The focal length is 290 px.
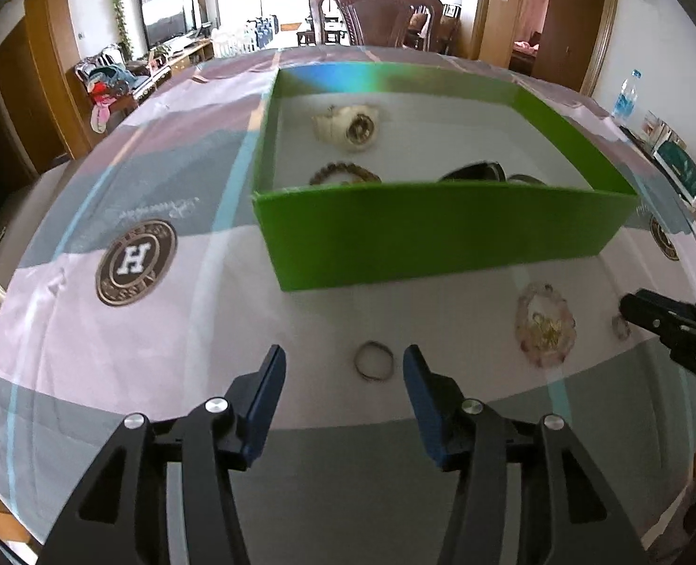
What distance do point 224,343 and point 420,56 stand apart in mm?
717

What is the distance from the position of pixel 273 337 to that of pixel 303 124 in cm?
22.1

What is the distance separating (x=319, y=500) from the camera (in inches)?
4.22

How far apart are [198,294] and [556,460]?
191 millimetres

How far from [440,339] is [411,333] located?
1.7cm

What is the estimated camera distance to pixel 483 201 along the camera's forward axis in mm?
122

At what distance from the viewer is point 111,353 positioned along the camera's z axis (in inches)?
5.43

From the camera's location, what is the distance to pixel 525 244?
0.523 ft

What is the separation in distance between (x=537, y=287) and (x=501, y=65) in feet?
7.852

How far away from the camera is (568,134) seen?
194 millimetres

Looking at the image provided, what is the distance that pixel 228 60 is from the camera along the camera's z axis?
487mm

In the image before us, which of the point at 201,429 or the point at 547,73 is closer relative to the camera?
the point at 201,429

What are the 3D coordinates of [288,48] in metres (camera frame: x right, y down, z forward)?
(-0.143, -0.574, 0.527)

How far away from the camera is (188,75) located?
1.436 feet

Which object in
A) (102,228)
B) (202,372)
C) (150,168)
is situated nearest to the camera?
(202,372)

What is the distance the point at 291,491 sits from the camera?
0.357 feet

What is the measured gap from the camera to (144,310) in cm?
15.7

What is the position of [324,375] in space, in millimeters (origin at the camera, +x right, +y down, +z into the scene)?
(-12, 47, 142)

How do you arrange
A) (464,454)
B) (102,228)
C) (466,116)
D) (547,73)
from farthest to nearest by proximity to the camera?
(547,73)
(466,116)
(102,228)
(464,454)

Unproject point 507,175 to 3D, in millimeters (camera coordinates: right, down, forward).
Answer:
(158, -105, 240)

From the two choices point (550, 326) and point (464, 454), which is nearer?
point (464, 454)

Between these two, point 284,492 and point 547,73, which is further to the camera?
point 547,73

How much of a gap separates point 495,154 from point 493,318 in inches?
7.89
